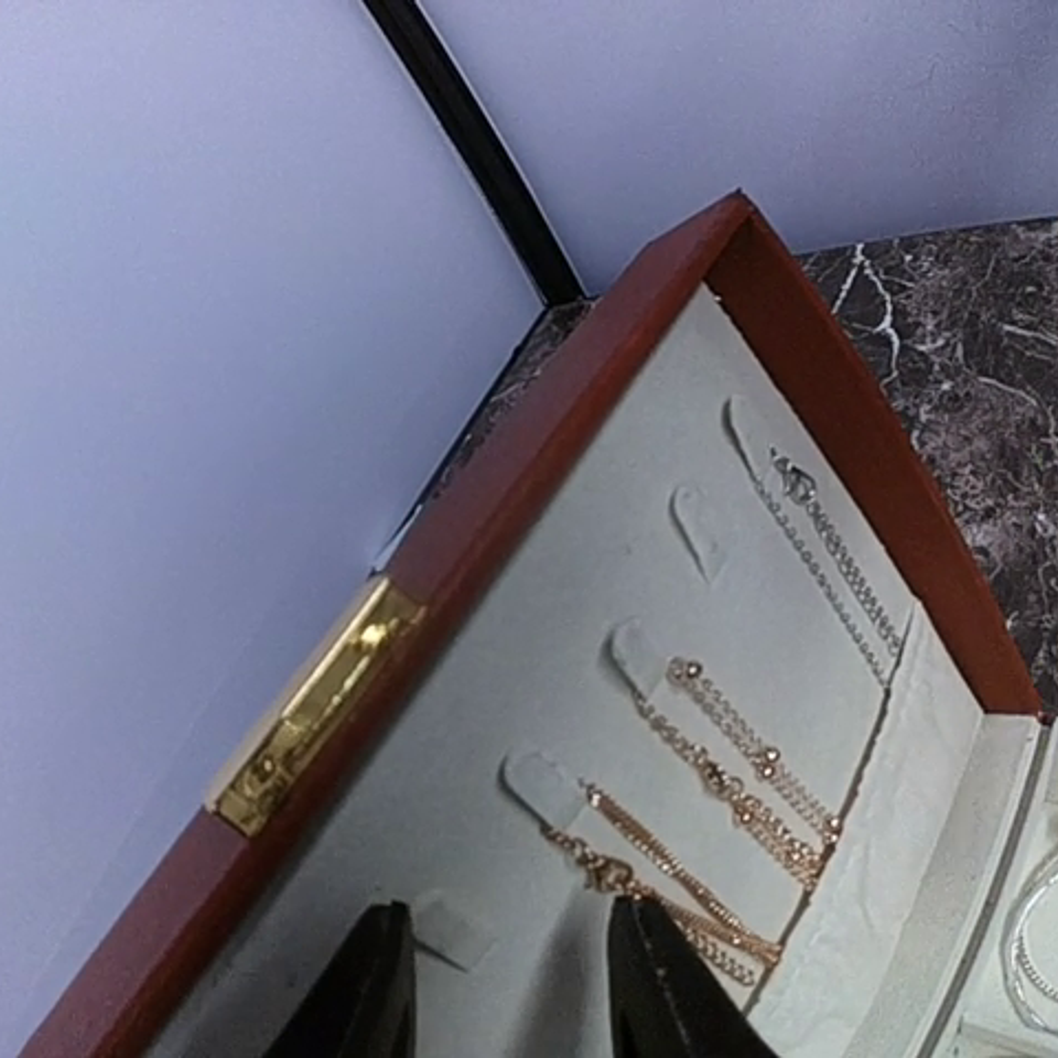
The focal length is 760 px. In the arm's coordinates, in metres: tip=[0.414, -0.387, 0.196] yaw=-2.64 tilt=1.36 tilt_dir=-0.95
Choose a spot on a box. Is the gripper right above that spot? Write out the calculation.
Box: at (605, 541)
Where the gripper would land: (512, 932)
Error right in the picture: about 0.026 m
Error up in the picture: about 0.052 m
Picture right, in the arm's axes = (cos(yaw), sin(yaw)) = (cos(-2.64), sin(-2.64)) = (-0.877, -0.481)
Picture up, in the arm's axes = (-sin(yaw), cos(yaw)) = (0.481, -0.877)
Move = error right * picture right + error up * picture up = 0.026 * (-0.877, -0.481) + 0.052 * (0.481, -0.877) = (0.002, -0.058) m
Target = tip + move = (0.414, -0.387) + (0.002, -0.058) = (0.416, -0.445) m
Distance to move = sqrt(0.002^2 + (-0.058)^2) = 0.058 m
Lined up (within 0.02 m)? 0.058 >= 0.02, so no
